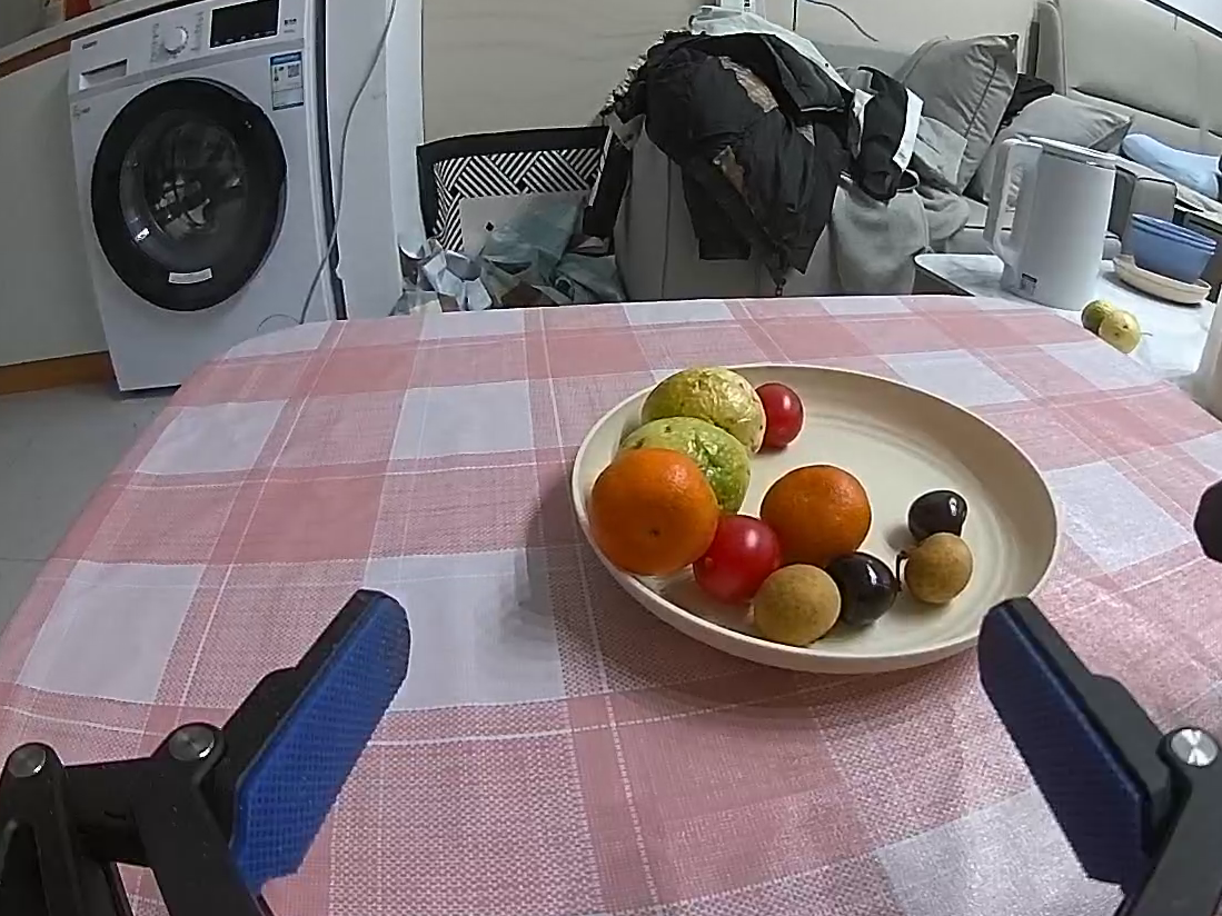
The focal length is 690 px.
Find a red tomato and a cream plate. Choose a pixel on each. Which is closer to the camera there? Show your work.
Red tomato: at (744, 553), depth ≈ 22.2 cm
Cream plate: at (905, 441), depth ≈ 33.3 cm
Comparison: 22.2 < 33.3
Answer: red tomato
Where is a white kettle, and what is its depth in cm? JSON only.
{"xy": [1053, 246], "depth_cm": 82.1}
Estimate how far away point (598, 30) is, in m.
1.647
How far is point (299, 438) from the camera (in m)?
0.319
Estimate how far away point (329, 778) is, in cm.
7.5
